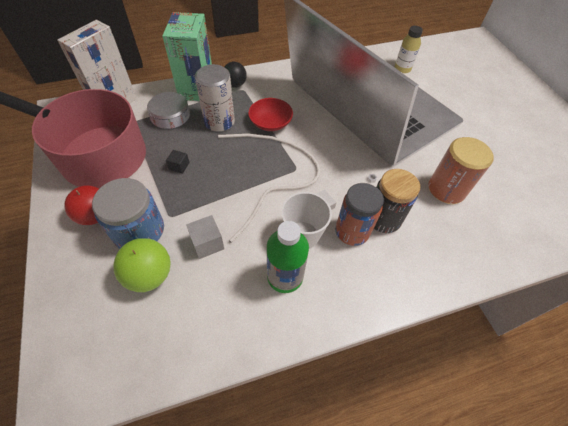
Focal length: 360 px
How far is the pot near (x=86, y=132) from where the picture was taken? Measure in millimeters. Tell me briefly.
Approximately 758 millimeters.

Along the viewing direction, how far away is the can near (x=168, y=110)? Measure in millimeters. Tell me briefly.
About 758 millimeters from the camera.

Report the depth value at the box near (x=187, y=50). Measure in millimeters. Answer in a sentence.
It's about 723 millimeters away.

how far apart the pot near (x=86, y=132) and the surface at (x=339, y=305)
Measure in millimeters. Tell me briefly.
roughly 617 millimeters

